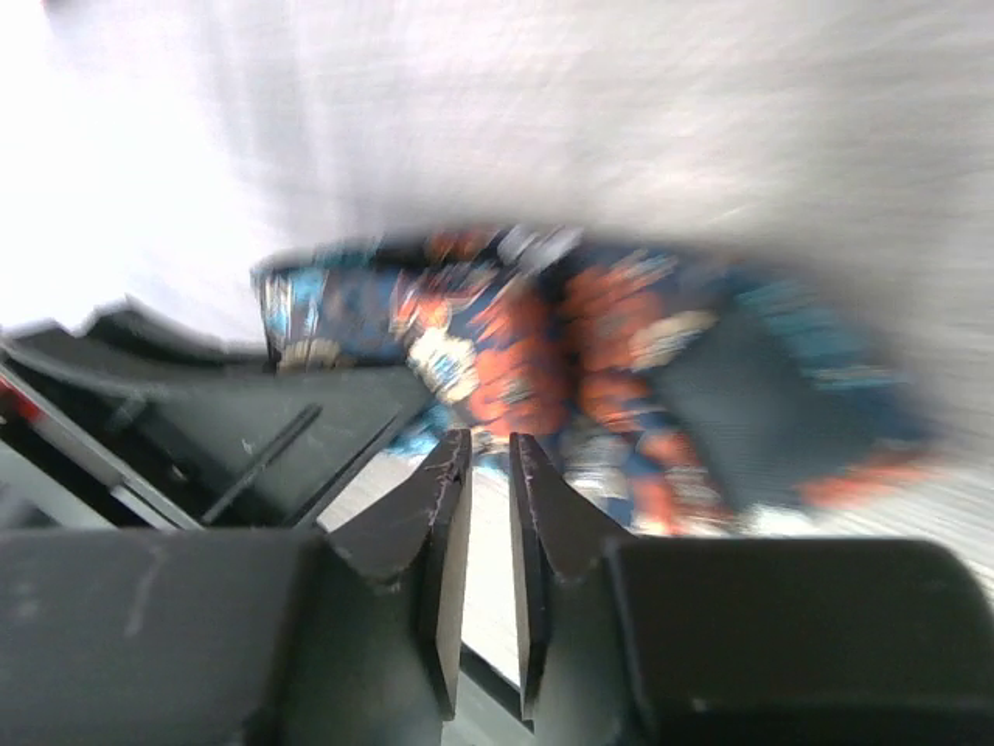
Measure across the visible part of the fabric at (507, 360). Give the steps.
True size: about 18.4 cm
Endpoints: (263, 314), (926, 441)
Size in the image = sqrt((926 - 263)^2 + (441 - 314)^2) = 675 px
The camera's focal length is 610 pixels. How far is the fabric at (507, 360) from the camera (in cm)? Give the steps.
Distance from the camera = focal length * true size / size in the image = 610 * 18.4 / 675 = 16.6 cm
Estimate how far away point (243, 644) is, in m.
0.031
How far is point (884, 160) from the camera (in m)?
0.114
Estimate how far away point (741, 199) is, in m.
0.135
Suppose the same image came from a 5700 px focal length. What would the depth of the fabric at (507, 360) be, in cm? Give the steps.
Distance from the camera = focal length * true size / size in the image = 5700 * 18.4 / 675 = 155.4 cm
